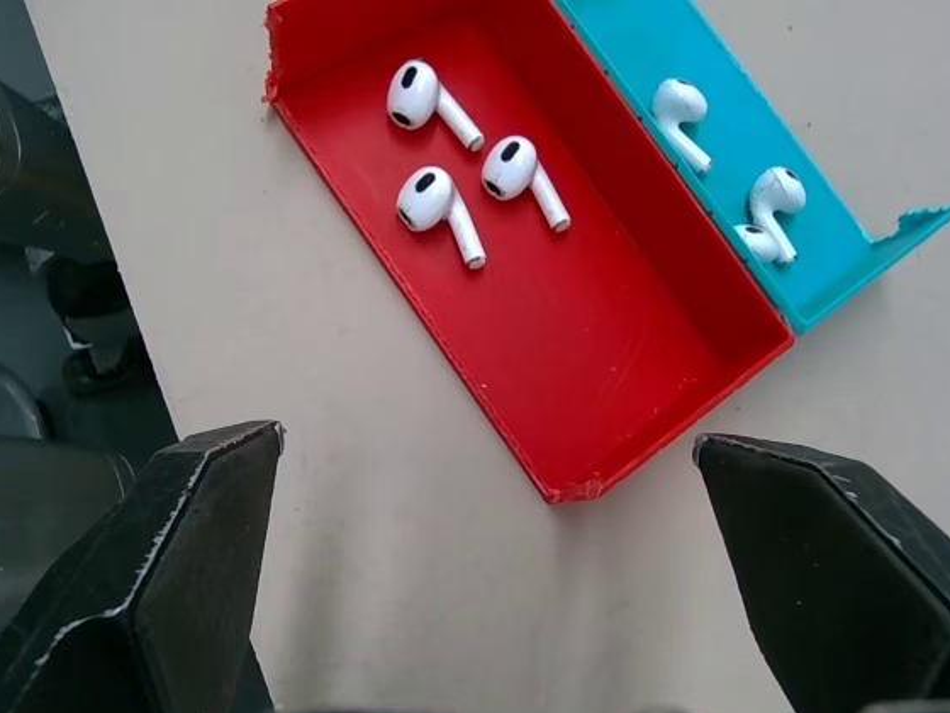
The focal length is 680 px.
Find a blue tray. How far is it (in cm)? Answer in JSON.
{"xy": [647, 41], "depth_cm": 22.2}
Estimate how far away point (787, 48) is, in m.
0.233
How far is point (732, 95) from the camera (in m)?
0.223
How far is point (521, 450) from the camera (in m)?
0.184
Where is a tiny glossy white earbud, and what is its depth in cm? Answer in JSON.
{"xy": [416, 94], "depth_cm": 19.0}
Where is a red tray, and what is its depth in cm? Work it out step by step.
Location: (597, 335)
Opposite edges: (393, 279), (629, 113)
Apparent size = √((629 − 393)² + (279 − 113)²) = 289 px
Real size ≈ 7.8 cm
Distance from the camera = focal length × real size ÷ apparent size = 680 × 7.8 ÷ 289 = 18.4 cm
